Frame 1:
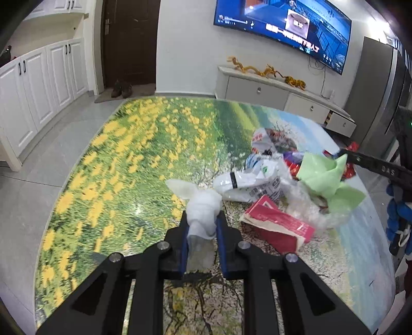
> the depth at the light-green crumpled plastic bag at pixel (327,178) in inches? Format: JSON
{"estimate_in": 5.1}
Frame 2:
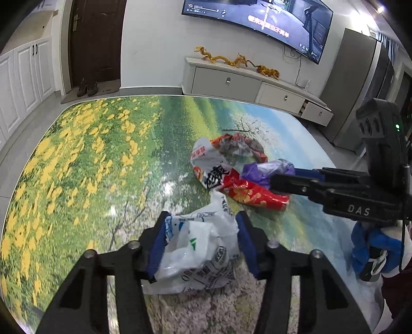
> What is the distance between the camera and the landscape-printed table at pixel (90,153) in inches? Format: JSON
{"estimate_in": 6.4}
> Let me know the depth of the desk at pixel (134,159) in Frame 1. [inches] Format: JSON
{"estimate_in": 8.0}
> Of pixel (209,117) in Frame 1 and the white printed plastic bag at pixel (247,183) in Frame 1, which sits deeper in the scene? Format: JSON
{"estimate": "pixel (209,117) in Frame 1"}
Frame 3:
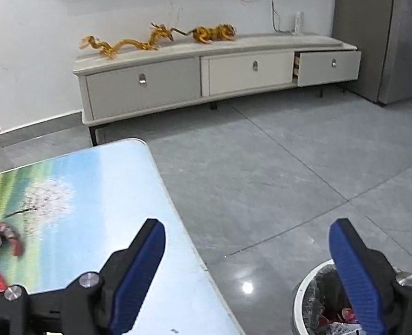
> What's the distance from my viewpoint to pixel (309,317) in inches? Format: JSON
{"estimate_in": 16.1}
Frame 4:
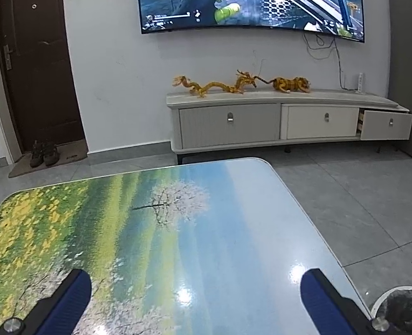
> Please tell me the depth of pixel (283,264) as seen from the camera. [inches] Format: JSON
{"estimate_in": 10.6}
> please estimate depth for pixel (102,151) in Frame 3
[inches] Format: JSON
{"estimate_in": 18.7}
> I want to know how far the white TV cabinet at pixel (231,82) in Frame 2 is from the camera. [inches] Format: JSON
{"estimate_in": 43.2}
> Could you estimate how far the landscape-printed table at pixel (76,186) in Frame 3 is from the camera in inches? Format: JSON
{"estimate_in": 15.8}
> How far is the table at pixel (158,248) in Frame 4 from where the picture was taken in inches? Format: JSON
{"estimate_in": 12.0}
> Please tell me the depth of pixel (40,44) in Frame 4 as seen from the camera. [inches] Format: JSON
{"estimate_in": 68.8}
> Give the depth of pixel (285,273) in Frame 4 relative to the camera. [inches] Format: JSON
{"estimate_in": 10.1}
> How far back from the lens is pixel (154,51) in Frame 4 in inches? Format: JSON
{"estimate_in": 56.0}
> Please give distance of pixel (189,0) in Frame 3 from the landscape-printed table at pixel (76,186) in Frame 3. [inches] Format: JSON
{"estimate_in": 55.5}
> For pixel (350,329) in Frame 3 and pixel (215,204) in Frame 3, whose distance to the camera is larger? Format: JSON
{"estimate": "pixel (215,204) in Frame 3"}
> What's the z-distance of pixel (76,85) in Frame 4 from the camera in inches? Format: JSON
{"estimate_in": 57.0}
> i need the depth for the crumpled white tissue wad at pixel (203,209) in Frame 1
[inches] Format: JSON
{"estimate_in": 4.2}
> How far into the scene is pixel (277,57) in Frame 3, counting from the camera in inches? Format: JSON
{"estimate_in": 59.7}
